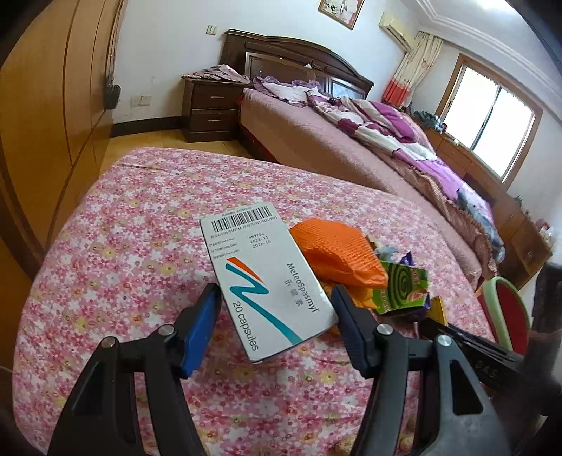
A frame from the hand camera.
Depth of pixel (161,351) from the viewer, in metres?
Roughly 0.061 m
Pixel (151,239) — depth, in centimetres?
Roughly 16.8 cm
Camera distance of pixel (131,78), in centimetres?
Roughly 106.3 cm
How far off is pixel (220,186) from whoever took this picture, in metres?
Roughly 0.246 m
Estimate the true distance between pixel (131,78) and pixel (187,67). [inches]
Roughly 19.0 in
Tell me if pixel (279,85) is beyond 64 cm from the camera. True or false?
True
